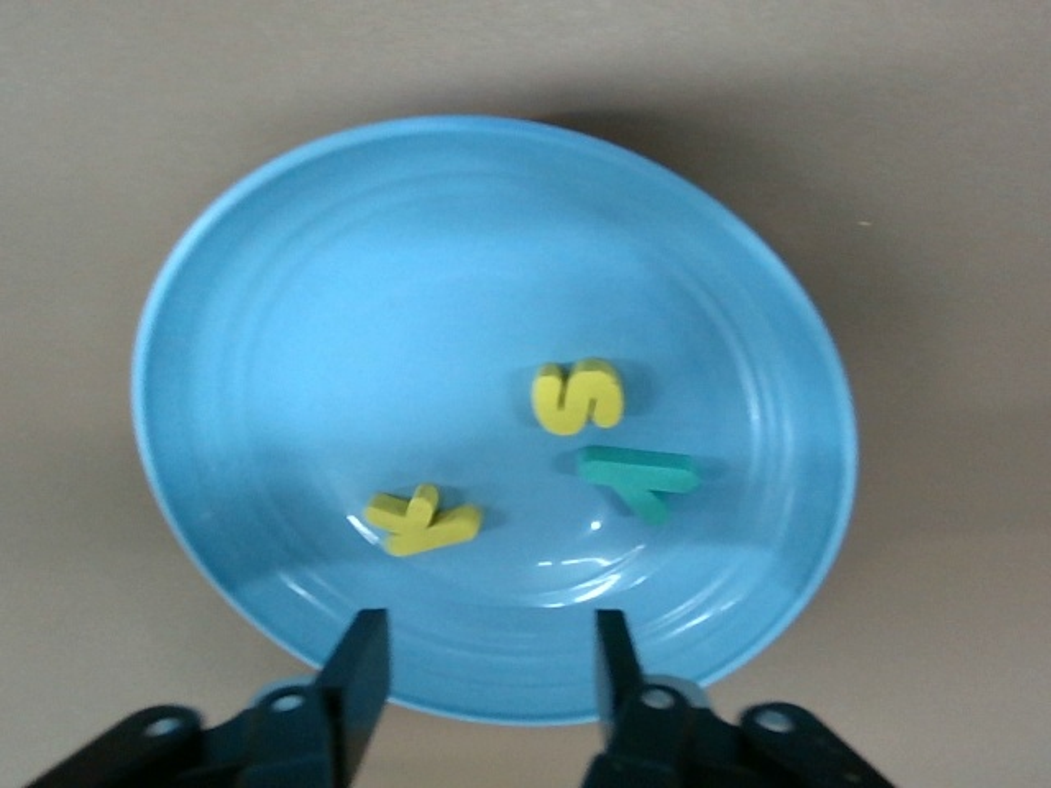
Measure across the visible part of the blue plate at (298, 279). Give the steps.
Physical size ≈ 19.1 cm
Edge pixels: (163, 267), (826, 571)
Size in pixels = √((826 − 163)² + (571 − 267)²) = 729 px
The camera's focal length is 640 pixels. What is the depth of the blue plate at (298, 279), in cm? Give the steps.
Depth = focal length × physical size / size in pixels = 640 × 19.1 / 729 = 16.8 cm
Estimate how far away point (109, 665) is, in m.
0.27
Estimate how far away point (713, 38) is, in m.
0.14
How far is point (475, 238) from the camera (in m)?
0.16
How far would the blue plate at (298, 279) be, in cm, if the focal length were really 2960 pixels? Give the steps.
Depth = focal length × physical size / size in pixels = 2960 × 19.1 / 729 = 77.6 cm
